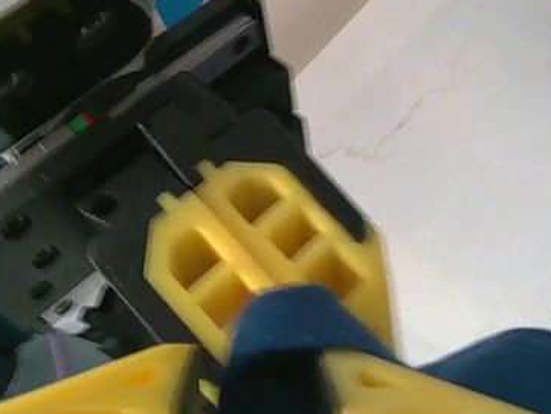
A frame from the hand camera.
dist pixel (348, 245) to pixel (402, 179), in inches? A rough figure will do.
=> 16
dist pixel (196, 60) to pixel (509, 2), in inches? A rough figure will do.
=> 18
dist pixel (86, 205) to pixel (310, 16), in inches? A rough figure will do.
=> 26
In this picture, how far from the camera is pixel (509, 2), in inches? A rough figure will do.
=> 21
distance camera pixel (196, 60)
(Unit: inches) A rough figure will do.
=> 6
